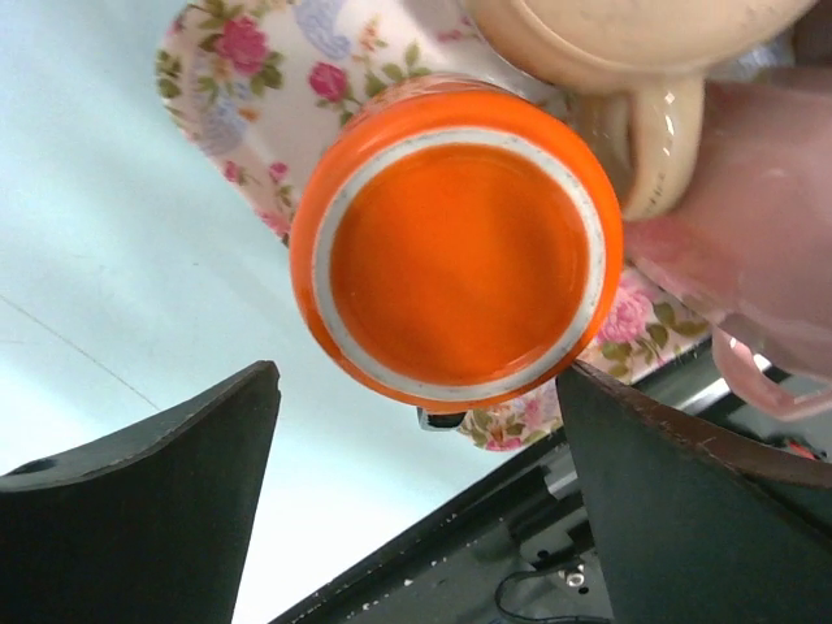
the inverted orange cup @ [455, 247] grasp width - 8 centimetres
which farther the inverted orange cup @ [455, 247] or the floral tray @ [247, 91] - the floral tray
